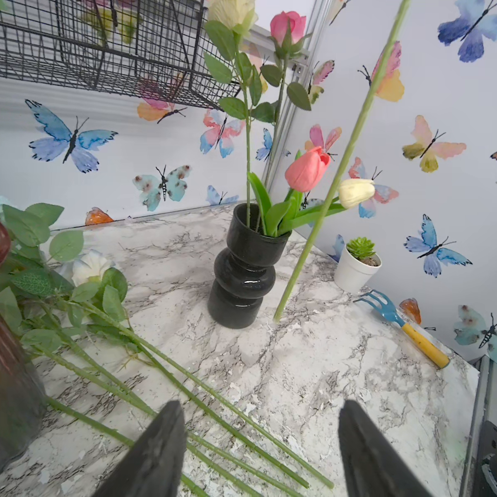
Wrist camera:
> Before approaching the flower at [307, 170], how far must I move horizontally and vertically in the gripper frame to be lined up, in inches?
1.9 in right, 1.3 in up
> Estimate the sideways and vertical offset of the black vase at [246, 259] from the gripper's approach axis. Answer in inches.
0.6 in left, 4.0 in down
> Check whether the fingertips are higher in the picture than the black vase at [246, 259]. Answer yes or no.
No
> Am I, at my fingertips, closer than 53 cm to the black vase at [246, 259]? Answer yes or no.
Yes
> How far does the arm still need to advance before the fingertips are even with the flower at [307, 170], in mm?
209 mm
